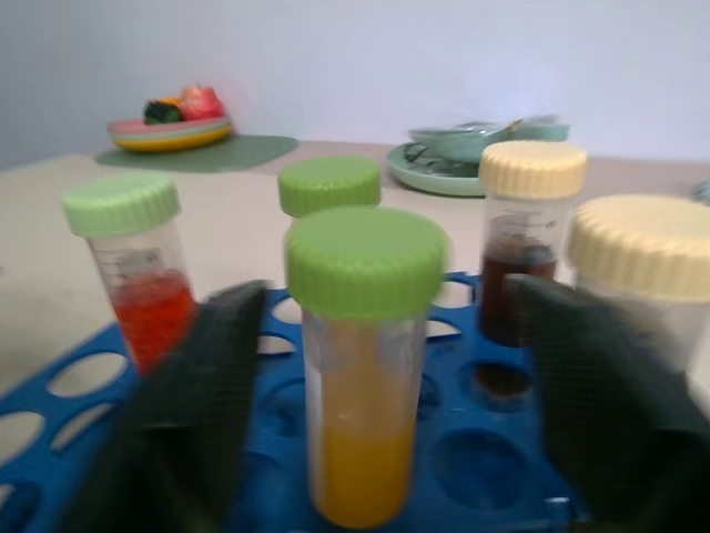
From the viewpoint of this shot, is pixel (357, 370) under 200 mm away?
Yes
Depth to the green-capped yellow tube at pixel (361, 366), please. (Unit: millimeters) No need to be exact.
94
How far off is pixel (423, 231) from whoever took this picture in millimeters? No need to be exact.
96
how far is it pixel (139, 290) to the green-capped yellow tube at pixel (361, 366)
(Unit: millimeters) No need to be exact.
95
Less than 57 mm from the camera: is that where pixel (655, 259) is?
No
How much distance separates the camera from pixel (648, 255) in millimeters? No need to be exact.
90
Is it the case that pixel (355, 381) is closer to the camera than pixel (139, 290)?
Yes
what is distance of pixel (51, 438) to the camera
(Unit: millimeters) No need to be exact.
145
